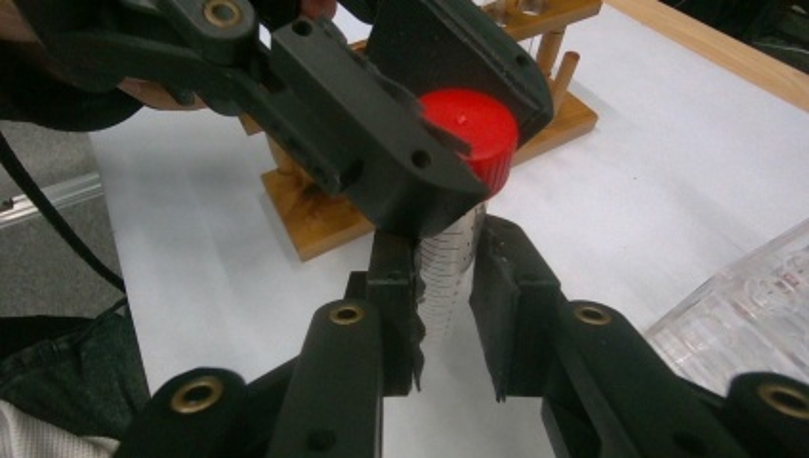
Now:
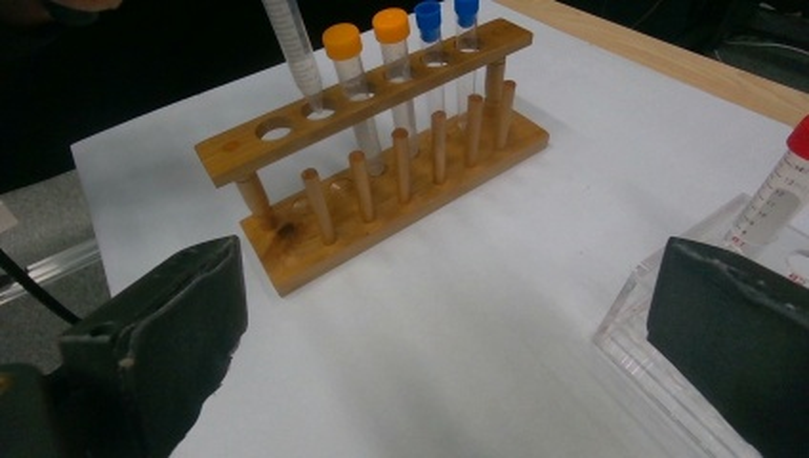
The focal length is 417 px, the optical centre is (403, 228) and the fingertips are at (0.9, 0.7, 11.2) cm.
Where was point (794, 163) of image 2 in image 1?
out of view
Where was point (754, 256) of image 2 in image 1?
out of view
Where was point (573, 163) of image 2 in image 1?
[620, 150]
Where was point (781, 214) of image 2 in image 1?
out of view
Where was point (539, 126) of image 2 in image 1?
[588, 107]
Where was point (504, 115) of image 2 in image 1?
[559, 90]
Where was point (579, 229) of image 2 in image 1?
[624, 222]
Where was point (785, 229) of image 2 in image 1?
out of view
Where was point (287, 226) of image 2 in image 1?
[312, 186]
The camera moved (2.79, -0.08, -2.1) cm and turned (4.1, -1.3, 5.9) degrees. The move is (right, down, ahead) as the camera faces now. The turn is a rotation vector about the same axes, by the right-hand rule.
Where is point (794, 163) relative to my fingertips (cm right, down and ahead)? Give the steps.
In image 1: out of view, so can't triangulate
Depth ≈ 15.8 cm
Right of the camera ≈ 15.0 cm
Down from the camera ≈ -2.5 cm
Offset = (right, down, depth) - fingertips = (15.0, -2.5, 15.8) - (0.9, 0.7, 11.2) = (14.1, -3.2, 4.6) cm
Between the fingers? no
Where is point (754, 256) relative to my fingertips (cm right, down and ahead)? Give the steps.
In image 1: out of view, so can't triangulate
Depth ≈ 18.2 cm
Right of the camera ≈ 15.5 cm
Down from the camera ≈ 1.3 cm
Offset = (right, down, depth) - fingertips = (15.5, 1.3, 18.2) - (0.9, 0.7, 11.2) = (14.6, 0.6, 7.0) cm
Between the fingers? no
